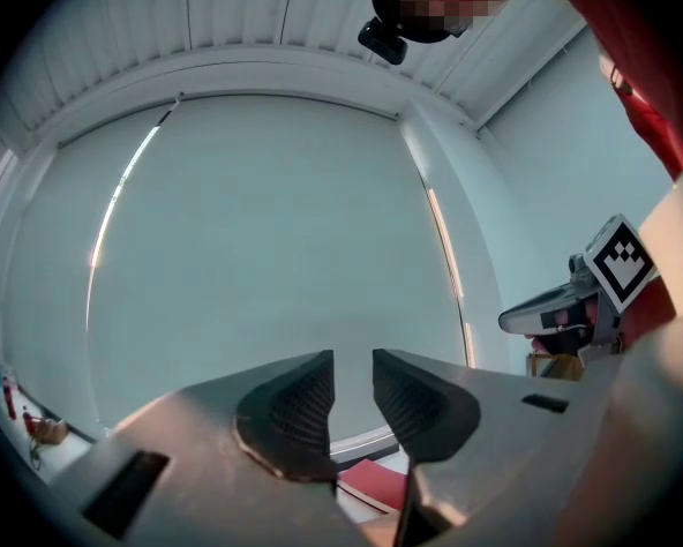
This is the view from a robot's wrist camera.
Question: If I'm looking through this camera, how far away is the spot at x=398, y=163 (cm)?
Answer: Approximately 100.7 cm

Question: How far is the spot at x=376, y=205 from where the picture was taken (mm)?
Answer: Approximately 833 mm

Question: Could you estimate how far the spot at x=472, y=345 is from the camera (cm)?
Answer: Approximately 75.3 cm

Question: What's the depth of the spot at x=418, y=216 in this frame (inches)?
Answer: Approximately 35.5 in

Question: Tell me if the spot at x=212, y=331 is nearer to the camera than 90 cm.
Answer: Yes

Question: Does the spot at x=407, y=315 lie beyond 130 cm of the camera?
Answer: No

